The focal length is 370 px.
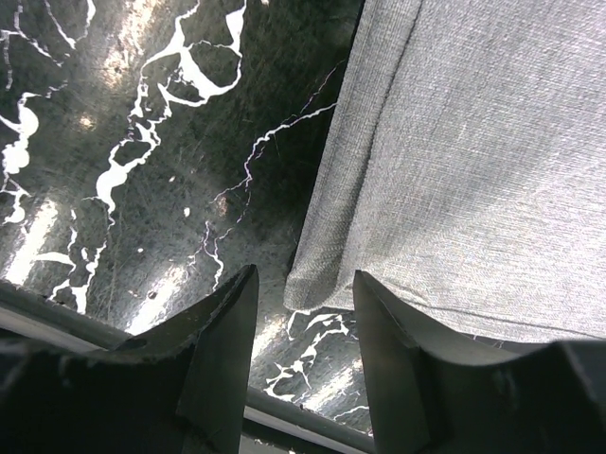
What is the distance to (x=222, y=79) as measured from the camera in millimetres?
128

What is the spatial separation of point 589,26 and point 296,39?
9.4 cm

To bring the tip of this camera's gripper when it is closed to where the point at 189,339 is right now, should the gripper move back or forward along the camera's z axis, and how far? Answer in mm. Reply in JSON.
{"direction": "back", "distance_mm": 69}

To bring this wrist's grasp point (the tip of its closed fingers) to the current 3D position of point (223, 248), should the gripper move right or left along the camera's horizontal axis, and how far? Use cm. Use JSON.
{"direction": "left", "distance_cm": 3.5}

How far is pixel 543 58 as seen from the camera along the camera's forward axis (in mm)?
123

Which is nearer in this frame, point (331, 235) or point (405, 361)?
point (405, 361)

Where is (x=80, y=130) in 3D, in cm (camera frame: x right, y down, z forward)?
(-8.2, -3.7, 13.4)

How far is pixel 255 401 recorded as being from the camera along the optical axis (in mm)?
226

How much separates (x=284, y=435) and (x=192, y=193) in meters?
0.187

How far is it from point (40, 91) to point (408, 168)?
13.5 centimetres

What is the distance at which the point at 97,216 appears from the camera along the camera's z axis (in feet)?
0.501

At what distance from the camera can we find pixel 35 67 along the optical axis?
12.2 centimetres

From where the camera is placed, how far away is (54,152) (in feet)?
0.452

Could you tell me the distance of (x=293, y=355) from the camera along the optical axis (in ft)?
0.669

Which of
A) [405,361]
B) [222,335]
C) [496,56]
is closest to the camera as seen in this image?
[405,361]

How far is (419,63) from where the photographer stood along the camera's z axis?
12.3 centimetres

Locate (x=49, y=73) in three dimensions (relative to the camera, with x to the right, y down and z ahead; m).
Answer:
(-0.087, -0.053, 0.123)

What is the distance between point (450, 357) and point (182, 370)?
1.83 inches

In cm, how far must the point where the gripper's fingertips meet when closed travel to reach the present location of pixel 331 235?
2.2

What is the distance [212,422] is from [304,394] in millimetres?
152

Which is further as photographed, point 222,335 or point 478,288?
point 478,288

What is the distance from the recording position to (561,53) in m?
0.123

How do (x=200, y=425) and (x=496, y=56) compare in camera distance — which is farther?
(x=496, y=56)

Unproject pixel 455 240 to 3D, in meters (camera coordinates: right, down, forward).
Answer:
(0.066, 0.004, 0.164)

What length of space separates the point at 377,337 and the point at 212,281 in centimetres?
9.8

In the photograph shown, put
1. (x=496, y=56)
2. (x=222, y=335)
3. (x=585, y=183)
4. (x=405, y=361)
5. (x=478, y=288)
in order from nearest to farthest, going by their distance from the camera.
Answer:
(x=405, y=361)
(x=222, y=335)
(x=496, y=56)
(x=585, y=183)
(x=478, y=288)

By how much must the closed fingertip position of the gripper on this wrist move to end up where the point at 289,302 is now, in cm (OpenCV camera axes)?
(-0.7, 1.5, 3.1)
